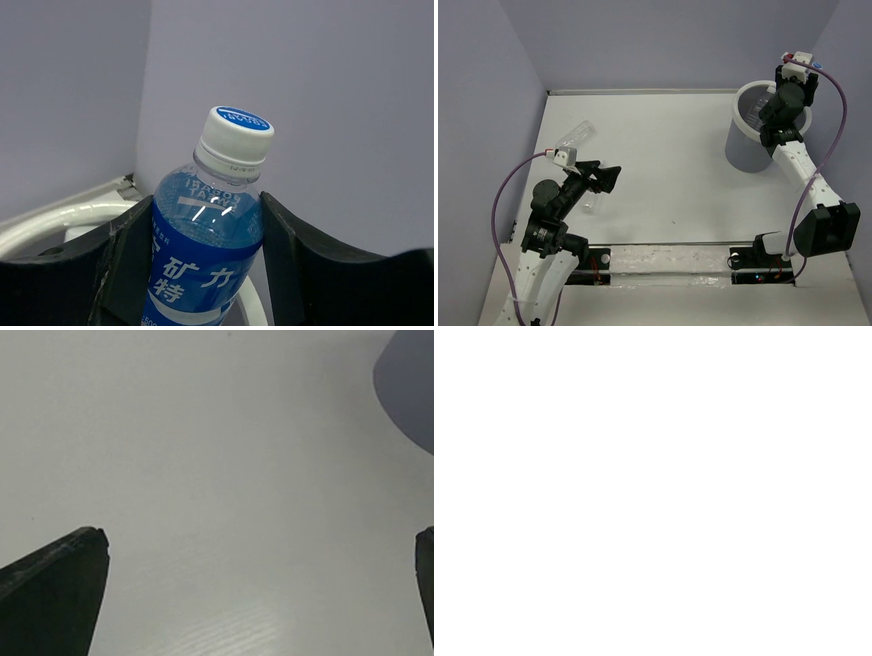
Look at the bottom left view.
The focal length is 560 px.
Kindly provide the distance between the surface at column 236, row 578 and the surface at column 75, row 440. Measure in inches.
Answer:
6.8 inches.
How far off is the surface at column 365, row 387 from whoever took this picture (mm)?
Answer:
648 millimeters.
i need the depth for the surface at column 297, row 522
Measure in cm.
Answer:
50.4 centimeters.
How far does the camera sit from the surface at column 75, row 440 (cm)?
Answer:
47.3 centimeters.
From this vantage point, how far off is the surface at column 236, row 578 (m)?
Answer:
0.452 meters.
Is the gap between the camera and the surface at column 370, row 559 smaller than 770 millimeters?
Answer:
Yep.
